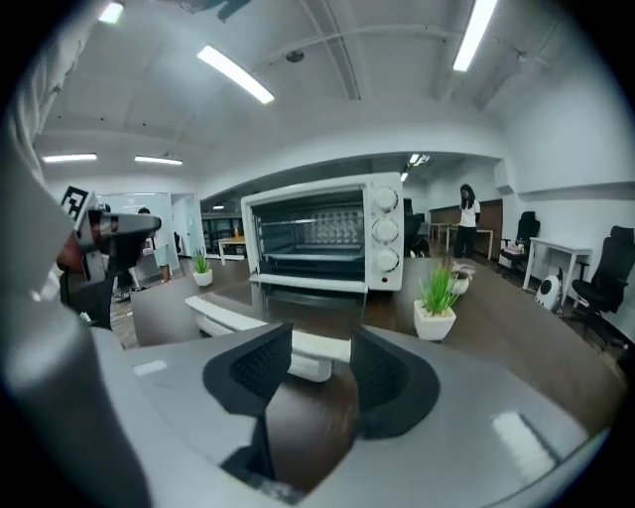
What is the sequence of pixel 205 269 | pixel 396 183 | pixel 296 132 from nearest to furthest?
pixel 396 183, pixel 205 269, pixel 296 132

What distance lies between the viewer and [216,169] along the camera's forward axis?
3408 mm

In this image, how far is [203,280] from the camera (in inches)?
16.99

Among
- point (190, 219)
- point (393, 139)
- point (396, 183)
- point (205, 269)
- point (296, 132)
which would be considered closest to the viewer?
point (396, 183)

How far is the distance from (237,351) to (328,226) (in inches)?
21.31

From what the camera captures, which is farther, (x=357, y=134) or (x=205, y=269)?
(x=357, y=134)

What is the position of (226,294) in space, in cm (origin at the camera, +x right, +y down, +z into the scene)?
(-26.5, 12.0, 37.4)

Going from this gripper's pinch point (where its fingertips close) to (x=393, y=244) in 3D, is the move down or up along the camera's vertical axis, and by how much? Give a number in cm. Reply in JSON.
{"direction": "up", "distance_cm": 6.8}

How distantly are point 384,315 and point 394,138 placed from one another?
294.2 centimetres

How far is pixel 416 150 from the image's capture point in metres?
1.97

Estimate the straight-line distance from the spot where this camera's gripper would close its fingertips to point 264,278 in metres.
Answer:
0.34

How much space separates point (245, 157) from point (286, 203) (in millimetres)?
3789

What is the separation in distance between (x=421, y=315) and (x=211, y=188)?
5256mm

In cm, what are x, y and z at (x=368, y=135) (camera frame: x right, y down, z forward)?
(84.1, -203.9, 216.2)

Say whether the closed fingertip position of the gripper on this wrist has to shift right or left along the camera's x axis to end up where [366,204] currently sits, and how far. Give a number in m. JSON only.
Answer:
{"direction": "right", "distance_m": 0.101}

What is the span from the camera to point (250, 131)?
9.041 feet

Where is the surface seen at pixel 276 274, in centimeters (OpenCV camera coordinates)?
(-13.5, 6.9, 44.4)

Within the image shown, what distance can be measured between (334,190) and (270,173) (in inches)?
129.17

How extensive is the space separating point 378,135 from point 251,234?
9.392ft

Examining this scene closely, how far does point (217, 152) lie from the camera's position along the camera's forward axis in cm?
323.0

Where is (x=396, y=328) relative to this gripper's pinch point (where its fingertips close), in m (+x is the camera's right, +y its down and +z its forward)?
(0.132, 0.074, 0.109)

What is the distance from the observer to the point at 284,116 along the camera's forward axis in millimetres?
2438

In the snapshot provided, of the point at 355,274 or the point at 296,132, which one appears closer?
the point at 355,274

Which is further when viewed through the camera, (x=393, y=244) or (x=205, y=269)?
(x=205, y=269)

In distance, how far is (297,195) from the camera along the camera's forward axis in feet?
1.13

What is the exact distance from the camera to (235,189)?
11.713ft

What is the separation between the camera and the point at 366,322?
24.2cm
